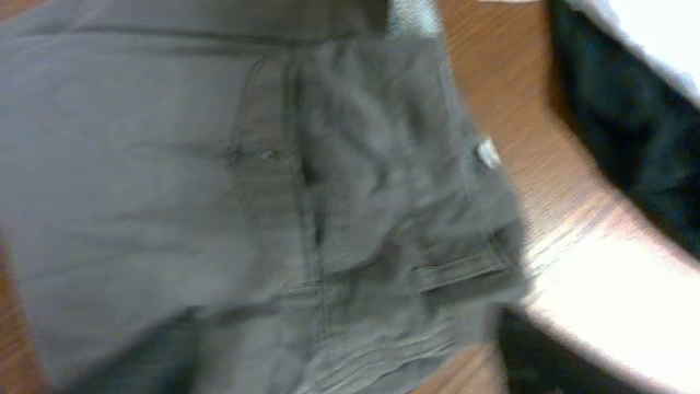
For a grab at the centre of this view, which way should the robot correct to get the small pale tag at column 488, row 153, right or left? Format: JSON
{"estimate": "right"}
With x growing to the right, is centre_x minus the small pale tag at column 488, row 153's x less than zero? Format: JSON
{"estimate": "yes"}
